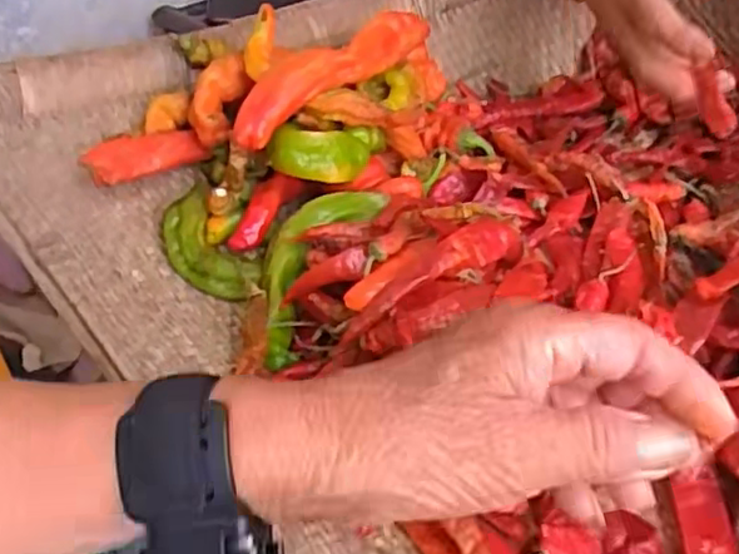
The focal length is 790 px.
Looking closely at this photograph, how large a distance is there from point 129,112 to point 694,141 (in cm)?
39.0

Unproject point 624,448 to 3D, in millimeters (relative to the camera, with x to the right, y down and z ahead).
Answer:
(77, 50, 255)

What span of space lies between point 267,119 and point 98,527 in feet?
0.812

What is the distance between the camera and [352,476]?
0.241 meters

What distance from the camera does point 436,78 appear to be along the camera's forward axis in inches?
20.67

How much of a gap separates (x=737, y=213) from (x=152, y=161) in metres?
0.354

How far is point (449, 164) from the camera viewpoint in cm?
51.7

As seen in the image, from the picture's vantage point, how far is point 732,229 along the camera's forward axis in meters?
0.488

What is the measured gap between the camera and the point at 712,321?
414 mm

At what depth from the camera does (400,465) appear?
0.238m

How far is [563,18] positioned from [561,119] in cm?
12.0

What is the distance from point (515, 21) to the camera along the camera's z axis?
0.638 m

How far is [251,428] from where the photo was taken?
0.810ft

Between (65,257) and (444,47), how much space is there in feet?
1.088

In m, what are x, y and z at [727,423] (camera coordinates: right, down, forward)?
(0.114, 0.045, 0.270)

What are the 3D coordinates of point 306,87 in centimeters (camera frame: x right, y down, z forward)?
(-3.7, -11.1, 44.4)

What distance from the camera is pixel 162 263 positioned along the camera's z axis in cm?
46.8
